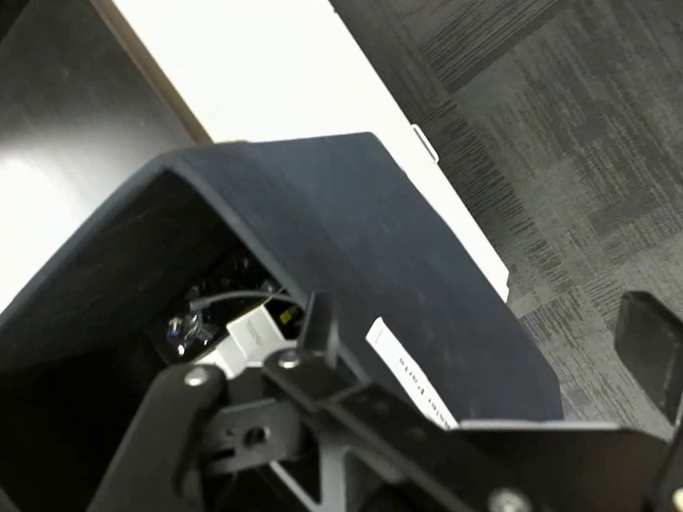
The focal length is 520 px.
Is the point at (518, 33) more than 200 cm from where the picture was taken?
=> No.
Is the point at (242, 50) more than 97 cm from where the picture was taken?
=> No.
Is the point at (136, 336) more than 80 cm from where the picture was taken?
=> No.
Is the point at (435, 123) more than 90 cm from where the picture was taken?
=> Yes.
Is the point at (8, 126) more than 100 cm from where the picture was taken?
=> No.
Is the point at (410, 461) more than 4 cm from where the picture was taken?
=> Yes.
